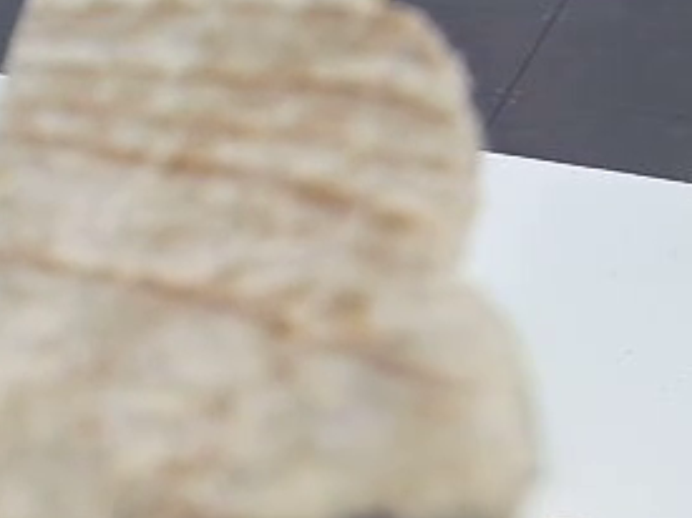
range to the surface at (590,230) (inches): 16.2
the surface at (574,504) or the surface at (16,426) in front: surface at (16,426)
proximity winner the surface at (615,358) vs the surface at (320,421): surface at (320,421)
farther one between the surface at (663,308) and the surface at (252,484): surface at (663,308)
